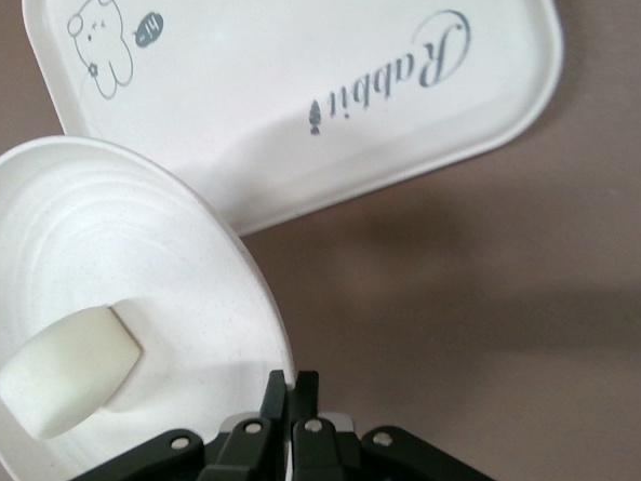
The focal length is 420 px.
Question: In this image, is pixel (519, 114) over 30 cm away from the camera? True or false?
Answer: false

Question: How far is pixel (94, 312) from where the picture was taken?
Answer: 19.4 cm

Question: I'm trying to figure out if pixel (633, 121) or pixel (470, 299) is closer to the camera. Which?
Answer: pixel (633, 121)

Question: Estimate how far from the lens pixel (482, 389) is.
Answer: 20.7 cm

Question: i need the depth for pixel (443, 183)
Answer: 19.4 cm

Question: How far does pixel (638, 97) lie from the point of view of this shot?
Answer: 15.3 cm

Question: how far between pixel (519, 114) and pixel (482, 389)
Answer: 13.1 cm

